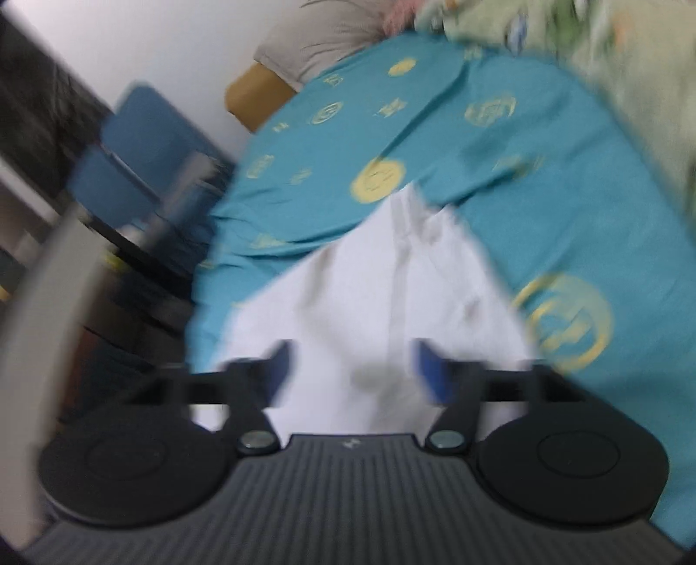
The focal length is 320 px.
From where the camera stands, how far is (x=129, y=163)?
118.7 cm

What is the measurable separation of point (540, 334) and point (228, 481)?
8.52 inches

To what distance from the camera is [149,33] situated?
841 millimetres

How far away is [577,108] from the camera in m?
0.282

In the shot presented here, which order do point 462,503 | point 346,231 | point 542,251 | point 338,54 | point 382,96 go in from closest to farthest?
point 462,503
point 542,251
point 346,231
point 382,96
point 338,54

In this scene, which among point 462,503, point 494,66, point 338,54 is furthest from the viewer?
point 338,54

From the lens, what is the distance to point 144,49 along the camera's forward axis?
88.6cm

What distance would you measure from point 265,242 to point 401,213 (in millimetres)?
268

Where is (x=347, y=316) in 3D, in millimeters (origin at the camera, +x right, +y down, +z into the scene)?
(-5, 39, 279)

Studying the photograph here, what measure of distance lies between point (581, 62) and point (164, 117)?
1445mm

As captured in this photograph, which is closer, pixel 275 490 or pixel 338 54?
pixel 275 490

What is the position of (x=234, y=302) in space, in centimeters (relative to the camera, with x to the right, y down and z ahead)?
(-18.0, 4.7, 46.4)

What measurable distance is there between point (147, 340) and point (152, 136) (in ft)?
3.671

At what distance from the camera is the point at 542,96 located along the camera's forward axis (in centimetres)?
33.1

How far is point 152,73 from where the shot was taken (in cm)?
97.8

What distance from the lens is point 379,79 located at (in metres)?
0.652

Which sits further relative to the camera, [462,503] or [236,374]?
[236,374]

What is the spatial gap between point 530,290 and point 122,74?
1.599 m

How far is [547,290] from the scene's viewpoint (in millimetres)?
212

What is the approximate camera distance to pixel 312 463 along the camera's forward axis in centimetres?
5.0

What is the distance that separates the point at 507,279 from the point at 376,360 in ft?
0.398

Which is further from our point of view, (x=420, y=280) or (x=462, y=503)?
(x=420, y=280)

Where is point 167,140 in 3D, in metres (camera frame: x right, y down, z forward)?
(-0.823, -0.578, 1.174)
